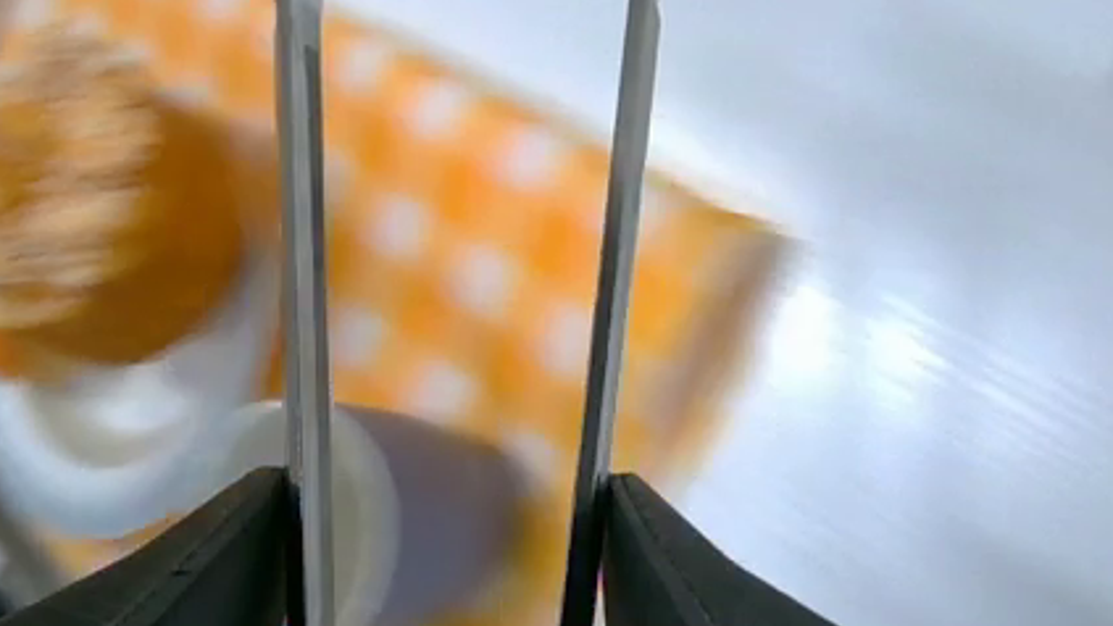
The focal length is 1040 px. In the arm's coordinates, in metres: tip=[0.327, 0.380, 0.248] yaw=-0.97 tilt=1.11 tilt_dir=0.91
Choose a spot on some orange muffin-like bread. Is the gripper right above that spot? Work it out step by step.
Orange muffin-like bread: at (67, 206)
Going straight down, the gripper lands at: (820, 512)
Offset right in the image ~ -0.242 m
Offset up in the image ~ 0.112 m
Image right, in the arm's axes = (cos(yaw), sin(yaw)) = (cos(-0.97), sin(-0.97)) = (0.565, -0.825)
Image up, in the arm's axes = (-sin(yaw), cos(yaw)) = (0.825, 0.565)
Move = offset right * image right + offset up * image up = -0.242 * (0.565, -0.825) + 0.112 * (0.825, 0.565) = (-0.044, 0.263) m
Target = tip + move = (0.327, 0.380) + (-0.044, 0.263) = (0.283, 0.643) m
Length of the move = sqrt((-0.044)**2 + 0.263**2) = 0.267 m
Lined up (within 0.02 m)? 0.267 >= 0.02, so no
